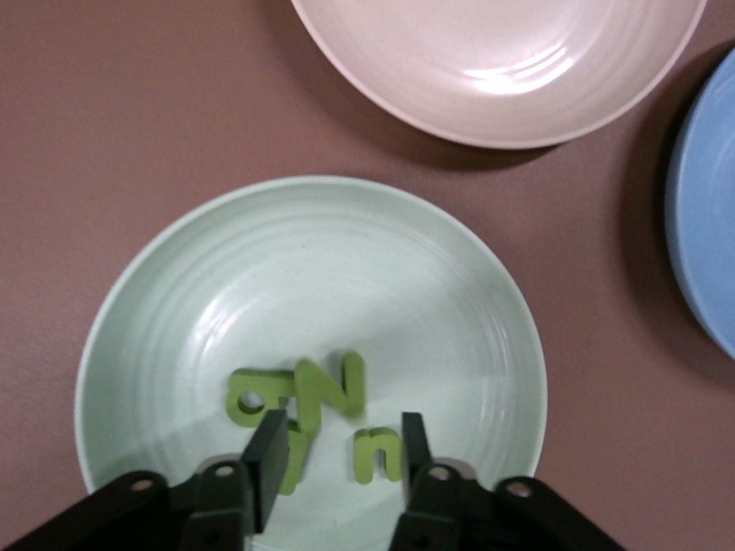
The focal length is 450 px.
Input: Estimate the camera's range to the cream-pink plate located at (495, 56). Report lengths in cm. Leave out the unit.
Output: 20.9
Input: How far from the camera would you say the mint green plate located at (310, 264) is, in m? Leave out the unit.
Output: 0.205
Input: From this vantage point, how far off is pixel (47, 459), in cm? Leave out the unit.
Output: 20.1
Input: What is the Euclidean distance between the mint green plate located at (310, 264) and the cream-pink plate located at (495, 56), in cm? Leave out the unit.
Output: 13.1
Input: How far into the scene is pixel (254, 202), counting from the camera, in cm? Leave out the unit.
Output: 18.3
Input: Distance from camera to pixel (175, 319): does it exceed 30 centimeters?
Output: No.
